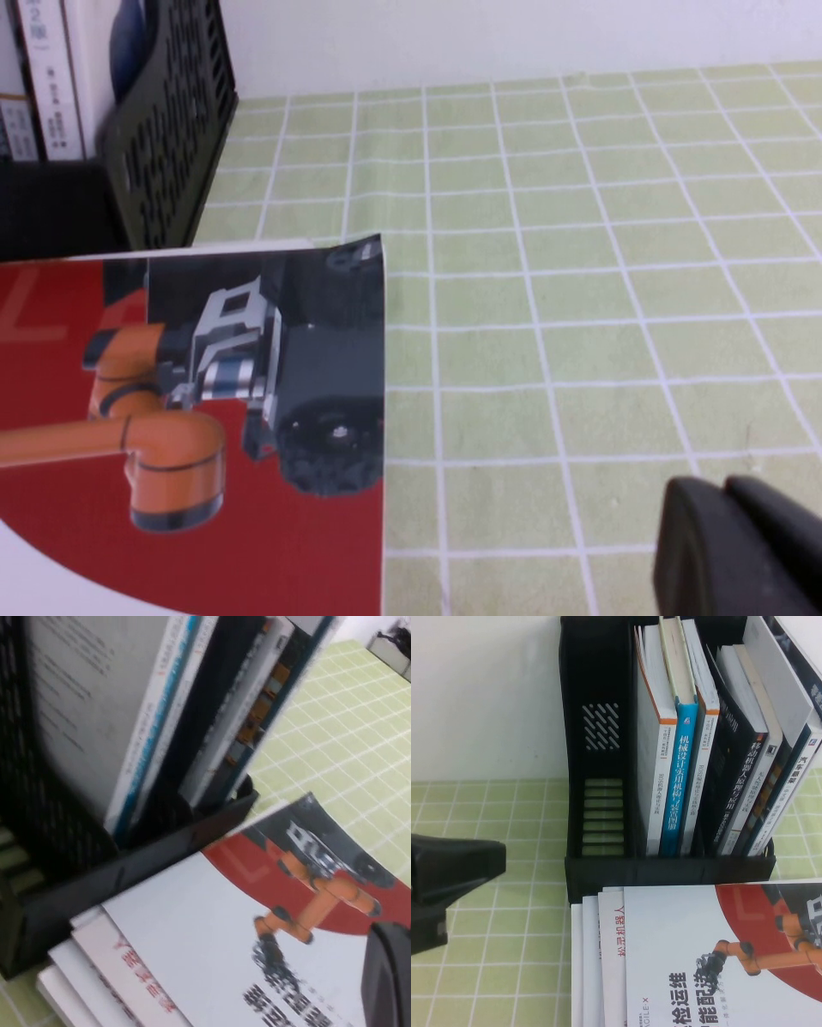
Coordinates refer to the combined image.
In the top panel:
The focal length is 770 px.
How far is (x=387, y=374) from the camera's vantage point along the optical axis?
34.1cm

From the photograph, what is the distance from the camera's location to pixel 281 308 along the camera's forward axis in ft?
0.957

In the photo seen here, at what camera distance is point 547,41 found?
0.528 meters

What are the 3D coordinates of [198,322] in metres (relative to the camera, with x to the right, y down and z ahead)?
(-0.074, 0.002, 0.285)

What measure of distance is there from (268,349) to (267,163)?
23.0 cm

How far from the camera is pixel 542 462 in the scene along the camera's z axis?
0.995 feet

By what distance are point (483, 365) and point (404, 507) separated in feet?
0.262

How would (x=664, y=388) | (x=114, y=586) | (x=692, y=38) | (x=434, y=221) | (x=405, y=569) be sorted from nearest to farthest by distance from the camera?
(x=114, y=586)
(x=405, y=569)
(x=664, y=388)
(x=434, y=221)
(x=692, y=38)

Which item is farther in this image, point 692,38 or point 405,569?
point 692,38

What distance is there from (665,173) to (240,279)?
0.884ft

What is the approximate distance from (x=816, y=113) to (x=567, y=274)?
23.6 cm

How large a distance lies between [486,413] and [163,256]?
0.147 m

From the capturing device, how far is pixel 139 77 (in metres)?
0.339

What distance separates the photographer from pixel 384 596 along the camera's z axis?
10.38 inches

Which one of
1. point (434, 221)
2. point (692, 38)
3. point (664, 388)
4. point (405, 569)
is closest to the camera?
point (405, 569)

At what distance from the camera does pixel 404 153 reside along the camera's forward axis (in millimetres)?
479

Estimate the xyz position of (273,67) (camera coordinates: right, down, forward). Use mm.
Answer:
(-87, -171, 531)

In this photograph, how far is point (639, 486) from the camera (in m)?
0.294

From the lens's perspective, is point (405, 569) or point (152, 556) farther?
point (405, 569)

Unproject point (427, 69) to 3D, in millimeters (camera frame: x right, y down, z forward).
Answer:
(18, -171, 537)

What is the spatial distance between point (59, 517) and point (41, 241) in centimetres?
13.6

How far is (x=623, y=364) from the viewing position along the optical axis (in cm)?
34.1

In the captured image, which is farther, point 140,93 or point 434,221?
point 434,221
